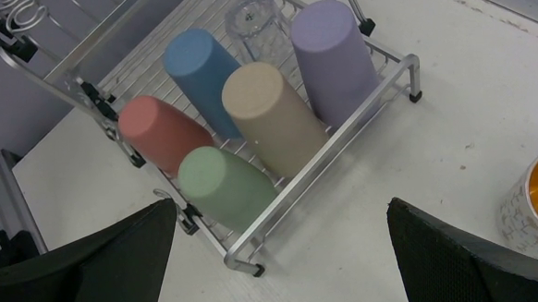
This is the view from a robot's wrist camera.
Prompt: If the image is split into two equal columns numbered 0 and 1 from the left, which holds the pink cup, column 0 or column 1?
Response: Column 0.

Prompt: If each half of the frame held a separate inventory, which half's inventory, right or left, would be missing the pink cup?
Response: Right.

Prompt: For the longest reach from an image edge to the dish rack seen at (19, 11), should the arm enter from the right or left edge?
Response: Right.

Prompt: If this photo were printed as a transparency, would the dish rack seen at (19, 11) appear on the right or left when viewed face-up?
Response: Left.

